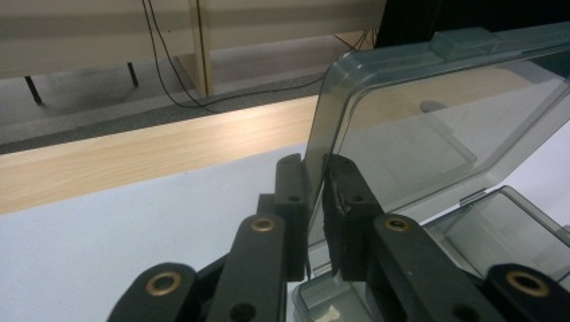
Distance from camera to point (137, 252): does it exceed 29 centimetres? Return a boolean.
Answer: false
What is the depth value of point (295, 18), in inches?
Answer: about 57.2 inches
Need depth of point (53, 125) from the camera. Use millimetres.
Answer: about 1298 millimetres
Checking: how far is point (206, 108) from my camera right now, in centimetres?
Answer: about 148.1 centimetres
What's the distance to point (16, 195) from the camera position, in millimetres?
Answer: about 256 millimetres
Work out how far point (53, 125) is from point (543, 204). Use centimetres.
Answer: about 165.7 centimetres
